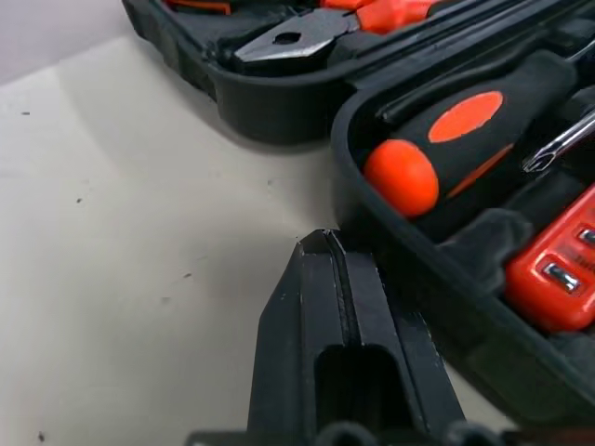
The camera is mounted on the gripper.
> What is the depth value of the spot at 68,416, in cm? Use a full sentence.
The camera's distance to the spot at 68,416 comes out to 7.5 centimeters.
> Is the camera closer to the spot at 184,93 than to the spot at 219,294?
no
> Tell me whether the spot at 547,387 is closer to the camera than the spot at 133,286.
yes
> Depth of the spot at 24,420 from the viewer, in cm? Use a full sentence.
The spot at 24,420 is at a depth of 7.4 centimeters.
> How far into the scene is the spot at 234,171, counting from the camera, in cm? Use a full sentence.
Measured from the camera, the spot at 234,171 is 11.7 centimeters away.
> The spot at 24,420 is how far from the spot at 184,93, in cm? Use a full sentence.
The distance separating the spot at 184,93 and the spot at 24,420 is roughly 11.5 centimeters.
